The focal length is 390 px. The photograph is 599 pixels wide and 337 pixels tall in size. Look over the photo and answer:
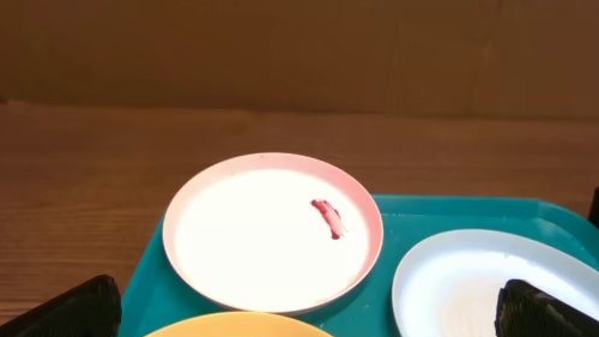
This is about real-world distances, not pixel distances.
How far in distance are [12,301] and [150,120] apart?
315mm

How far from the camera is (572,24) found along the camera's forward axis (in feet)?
1.785

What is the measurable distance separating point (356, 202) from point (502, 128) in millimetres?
338

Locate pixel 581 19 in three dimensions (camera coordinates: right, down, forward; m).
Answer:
(0.408, -0.215, 0.540)

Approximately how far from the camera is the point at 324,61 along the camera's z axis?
1.899 ft

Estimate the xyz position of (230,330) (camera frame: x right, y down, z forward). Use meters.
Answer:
(-0.045, 0.107, 0.260)

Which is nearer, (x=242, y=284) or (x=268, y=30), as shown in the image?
(x=242, y=284)

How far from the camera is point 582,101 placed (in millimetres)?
611

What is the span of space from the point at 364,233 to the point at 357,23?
1.093ft

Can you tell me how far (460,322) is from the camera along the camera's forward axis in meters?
0.281

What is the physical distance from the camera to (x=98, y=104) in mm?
634

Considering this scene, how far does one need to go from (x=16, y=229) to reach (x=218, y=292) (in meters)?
0.213

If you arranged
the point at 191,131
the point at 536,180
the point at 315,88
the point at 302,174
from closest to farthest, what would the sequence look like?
the point at 302,174, the point at 536,180, the point at 191,131, the point at 315,88

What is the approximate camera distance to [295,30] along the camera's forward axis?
55.5 cm

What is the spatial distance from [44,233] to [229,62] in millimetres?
338

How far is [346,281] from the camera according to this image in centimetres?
30.9

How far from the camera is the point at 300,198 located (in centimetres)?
38.2

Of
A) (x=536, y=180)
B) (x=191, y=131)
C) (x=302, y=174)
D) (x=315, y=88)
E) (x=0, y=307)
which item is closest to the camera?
(x=0, y=307)

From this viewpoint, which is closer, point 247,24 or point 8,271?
point 8,271

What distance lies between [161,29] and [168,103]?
0.116 metres

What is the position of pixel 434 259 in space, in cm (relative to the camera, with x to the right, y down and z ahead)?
(11.2, 7.6, 32.2)

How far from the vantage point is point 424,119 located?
0.596 m

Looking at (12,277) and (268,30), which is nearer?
(12,277)
